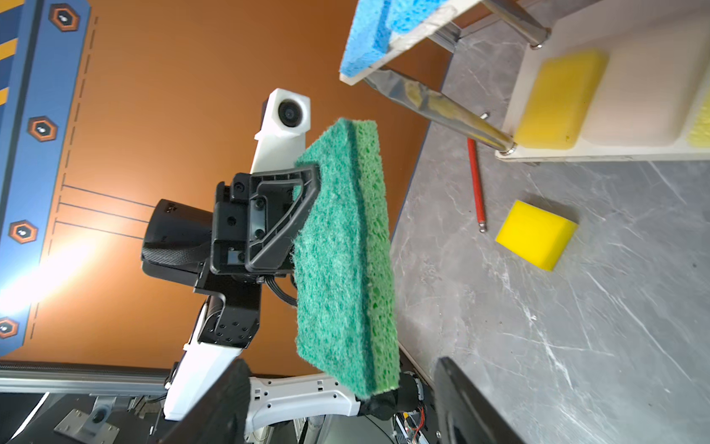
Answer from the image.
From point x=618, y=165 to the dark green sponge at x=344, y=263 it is 43 cm.
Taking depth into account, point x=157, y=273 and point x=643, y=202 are 54 cm apart.
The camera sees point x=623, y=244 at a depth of 36 cm.
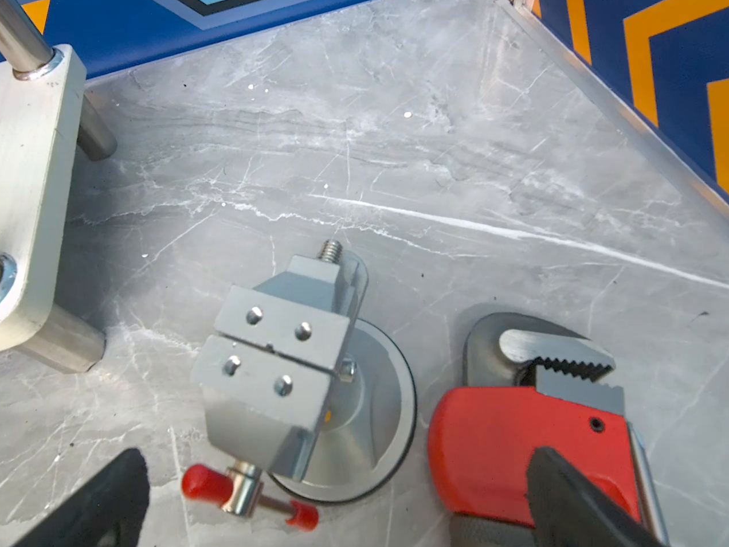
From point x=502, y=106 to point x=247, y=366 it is 24 cm.
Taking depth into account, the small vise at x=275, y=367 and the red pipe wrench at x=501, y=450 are 9 cm apart.
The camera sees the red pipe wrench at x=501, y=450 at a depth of 14 cm.
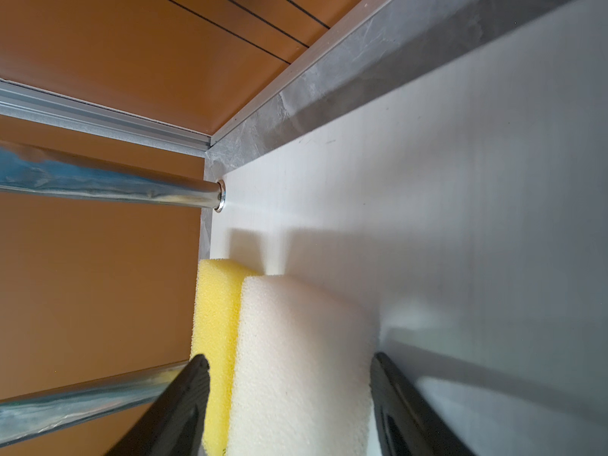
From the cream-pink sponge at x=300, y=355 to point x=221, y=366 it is 9 cm.
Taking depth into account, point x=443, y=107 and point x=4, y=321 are 66 cm apart.
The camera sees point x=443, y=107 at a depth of 9 cm.
